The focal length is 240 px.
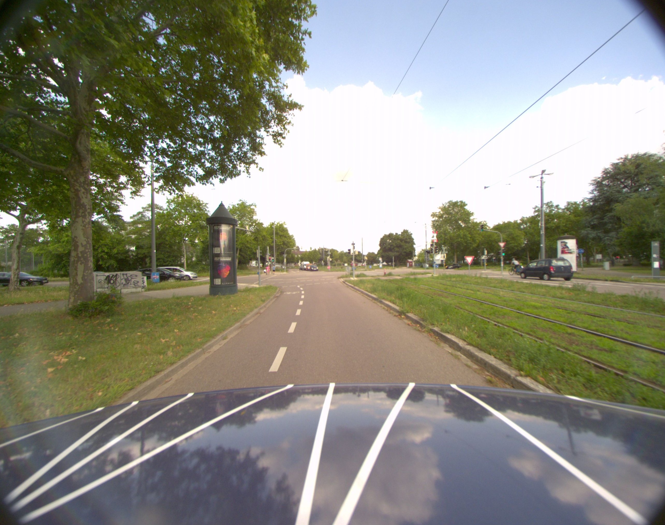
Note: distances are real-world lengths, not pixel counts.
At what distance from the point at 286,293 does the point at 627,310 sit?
13.9m

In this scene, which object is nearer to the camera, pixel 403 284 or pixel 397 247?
pixel 403 284

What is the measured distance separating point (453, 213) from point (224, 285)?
67965mm

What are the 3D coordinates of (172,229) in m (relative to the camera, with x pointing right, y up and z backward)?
(-26.76, 5.48, -39.39)

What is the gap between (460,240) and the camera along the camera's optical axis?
61564 mm

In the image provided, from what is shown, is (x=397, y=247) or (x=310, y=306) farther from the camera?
(x=397, y=247)

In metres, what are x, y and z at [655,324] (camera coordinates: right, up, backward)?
(7.95, -1.53, -5.77)

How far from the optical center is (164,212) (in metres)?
39.0

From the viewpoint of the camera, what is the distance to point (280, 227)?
62.8 metres

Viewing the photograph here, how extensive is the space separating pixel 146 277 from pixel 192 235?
24.6 m

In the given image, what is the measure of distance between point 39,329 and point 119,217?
16213 mm

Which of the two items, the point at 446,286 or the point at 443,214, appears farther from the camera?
the point at 443,214

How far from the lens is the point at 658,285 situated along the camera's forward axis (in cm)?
1399

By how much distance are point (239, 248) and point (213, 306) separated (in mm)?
41610

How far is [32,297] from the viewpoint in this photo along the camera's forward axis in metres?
12.9

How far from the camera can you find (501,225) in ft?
242

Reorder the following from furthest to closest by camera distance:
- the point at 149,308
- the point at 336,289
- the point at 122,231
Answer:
the point at 122,231, the point at 336,289, the point at 149,308

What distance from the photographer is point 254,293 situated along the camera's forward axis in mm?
13523

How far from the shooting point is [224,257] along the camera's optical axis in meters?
13.2

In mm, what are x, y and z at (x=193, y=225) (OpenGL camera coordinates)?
(-22269, 5823, -37943)

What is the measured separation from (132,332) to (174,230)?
41014 millimetres

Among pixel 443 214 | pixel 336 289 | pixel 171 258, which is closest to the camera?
pixel 336 289

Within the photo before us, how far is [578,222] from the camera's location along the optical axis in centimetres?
4424
